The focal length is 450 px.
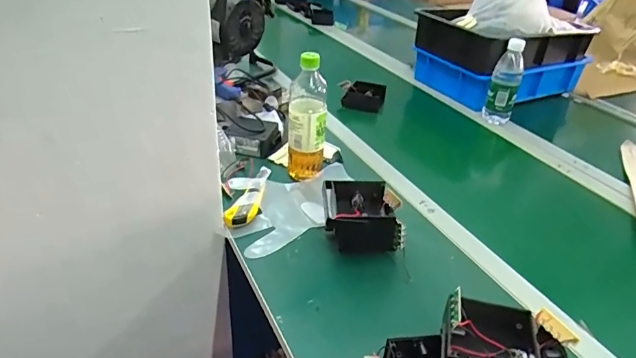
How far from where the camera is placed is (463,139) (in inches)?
44.67

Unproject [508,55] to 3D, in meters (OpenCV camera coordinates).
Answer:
(0.412, -0.268, 0.985)

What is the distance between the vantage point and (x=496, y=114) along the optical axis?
1033 mm

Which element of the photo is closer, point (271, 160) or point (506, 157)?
point (271, 160)

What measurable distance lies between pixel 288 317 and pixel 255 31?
764 millimetres

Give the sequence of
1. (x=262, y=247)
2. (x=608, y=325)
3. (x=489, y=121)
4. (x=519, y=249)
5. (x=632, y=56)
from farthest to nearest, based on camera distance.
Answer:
1. (x=632, y=56)
2. (x=519, y=249)
3. (x=489, y=121)
4. (x=608, y=325)
5. (x=262, y=247)

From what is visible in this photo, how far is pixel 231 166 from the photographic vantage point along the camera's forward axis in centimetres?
78.4

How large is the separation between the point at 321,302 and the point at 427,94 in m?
0.824

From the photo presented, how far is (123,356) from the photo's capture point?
735mm

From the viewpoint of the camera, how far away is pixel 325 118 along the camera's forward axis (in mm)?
750

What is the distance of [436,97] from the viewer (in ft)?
4.004

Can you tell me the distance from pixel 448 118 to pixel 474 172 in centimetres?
15.5

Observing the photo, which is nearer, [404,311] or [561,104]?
[404,311]

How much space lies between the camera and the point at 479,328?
483 millimetres

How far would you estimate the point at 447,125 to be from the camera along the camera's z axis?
1.179 metres

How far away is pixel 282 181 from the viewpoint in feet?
2.646

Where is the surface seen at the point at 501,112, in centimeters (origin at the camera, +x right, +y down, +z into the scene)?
(41.5, -15.0, 103.0)

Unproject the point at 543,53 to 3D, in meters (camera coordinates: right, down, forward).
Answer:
(0.549, -0.307, 1.109)

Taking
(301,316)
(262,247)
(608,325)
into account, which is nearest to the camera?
(301,316)

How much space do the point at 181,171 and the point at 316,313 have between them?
0.279 m

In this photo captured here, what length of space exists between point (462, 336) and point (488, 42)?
76.1cm

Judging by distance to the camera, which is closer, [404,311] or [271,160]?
[404,311]

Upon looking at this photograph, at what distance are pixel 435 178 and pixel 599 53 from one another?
0.976m
